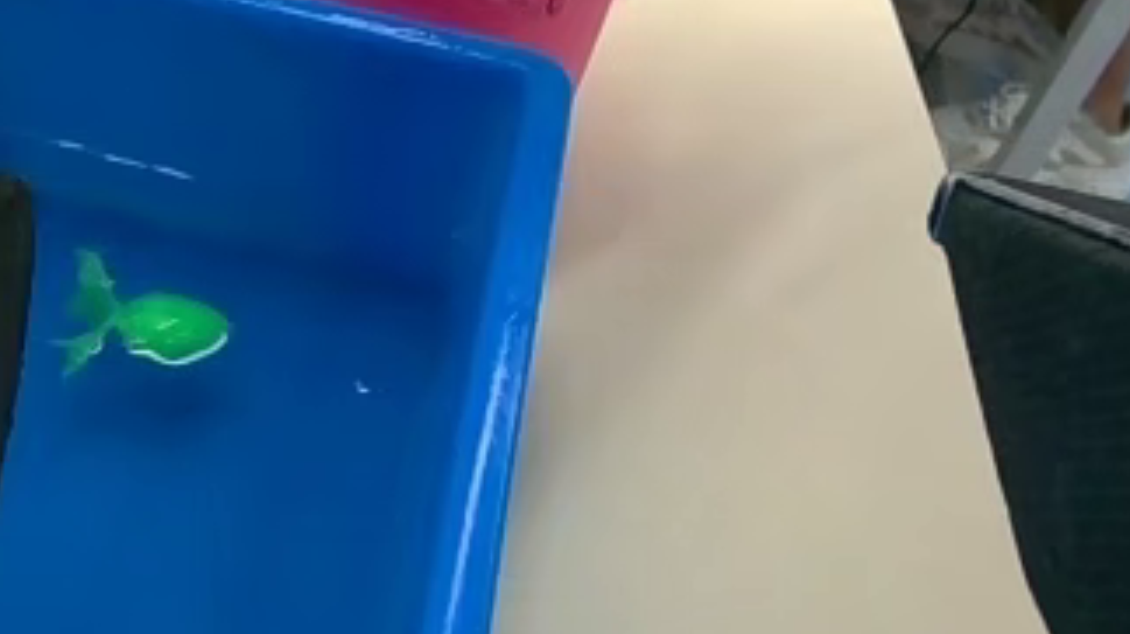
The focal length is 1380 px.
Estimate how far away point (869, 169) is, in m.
0.43
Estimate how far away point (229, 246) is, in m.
0.33
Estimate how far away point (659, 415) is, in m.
0.33
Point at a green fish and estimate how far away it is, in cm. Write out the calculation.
Pixel: (173, 331)
Edges: (75, 311), (211, 311)
Apparent size = 211 - 75 = 136 px
True size ≈ 3.1 cm
Depth = focal length * true size / apparent size = 1380 * 3.1 / 136 = 31.5 cm
